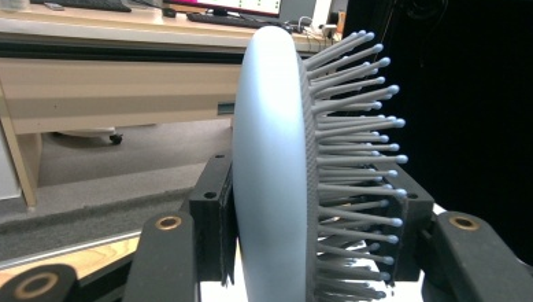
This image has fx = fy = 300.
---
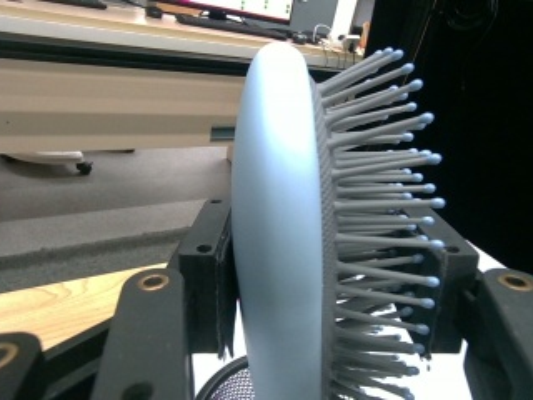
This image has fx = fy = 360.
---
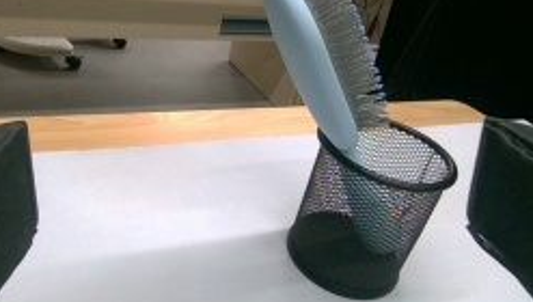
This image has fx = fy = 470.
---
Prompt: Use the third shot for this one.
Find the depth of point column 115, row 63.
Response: roughly 197.0 centimetres

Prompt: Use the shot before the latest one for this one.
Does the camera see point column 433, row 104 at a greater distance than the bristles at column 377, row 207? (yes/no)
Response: yes

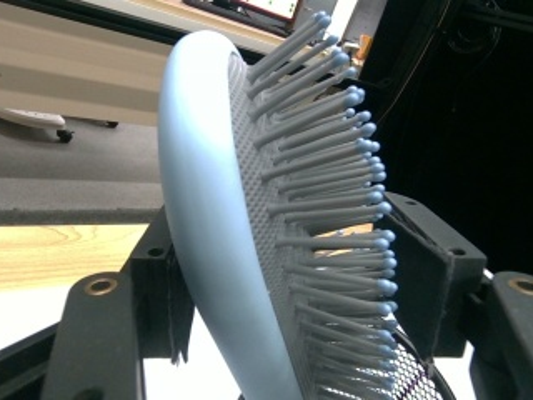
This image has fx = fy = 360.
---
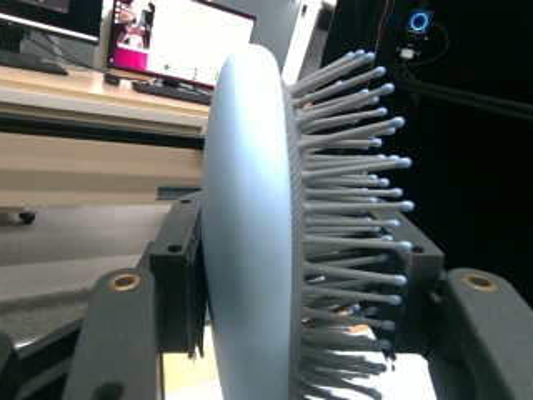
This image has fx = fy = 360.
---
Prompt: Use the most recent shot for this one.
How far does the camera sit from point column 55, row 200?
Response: roughly 122.9 centimetres

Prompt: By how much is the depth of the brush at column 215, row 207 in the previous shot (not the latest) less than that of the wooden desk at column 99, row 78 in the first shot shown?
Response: 105.4 centimetres

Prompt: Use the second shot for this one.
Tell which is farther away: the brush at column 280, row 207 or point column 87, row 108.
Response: point column 87, row 108

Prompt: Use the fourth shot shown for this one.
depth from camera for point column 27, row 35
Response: roughly 98.1 centimetres

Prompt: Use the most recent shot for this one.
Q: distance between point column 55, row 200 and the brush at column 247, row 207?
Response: roughly 138.0 centimetres

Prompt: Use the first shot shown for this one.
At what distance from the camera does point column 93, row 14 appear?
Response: roughly 109.6 centimetres

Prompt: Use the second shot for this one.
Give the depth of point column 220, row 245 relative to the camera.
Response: roughly 8.1 centimetres

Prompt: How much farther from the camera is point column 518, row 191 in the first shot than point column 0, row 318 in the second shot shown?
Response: 71.9 centimetres

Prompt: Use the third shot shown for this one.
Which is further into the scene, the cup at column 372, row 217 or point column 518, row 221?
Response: the cup at column 372, row 217

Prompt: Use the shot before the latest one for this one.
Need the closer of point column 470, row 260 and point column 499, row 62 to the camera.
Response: point column 470, row 260

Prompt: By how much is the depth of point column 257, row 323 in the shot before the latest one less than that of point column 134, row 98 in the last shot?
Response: 116.9 centimetres

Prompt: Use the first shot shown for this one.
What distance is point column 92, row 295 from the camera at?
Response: roughly 6.1 centimetres

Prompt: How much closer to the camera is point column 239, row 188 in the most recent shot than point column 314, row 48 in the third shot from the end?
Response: 16.4 centimetres

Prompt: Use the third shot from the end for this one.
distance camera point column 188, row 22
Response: roughly 150.1 centimetres

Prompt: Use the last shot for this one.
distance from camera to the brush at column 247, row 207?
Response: roughly 6.7 centimetres

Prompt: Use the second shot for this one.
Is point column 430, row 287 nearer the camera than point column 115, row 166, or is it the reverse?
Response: point column 430, row 287

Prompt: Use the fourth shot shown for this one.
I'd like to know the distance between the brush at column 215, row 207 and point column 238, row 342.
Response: roughly 2.7 centimetres

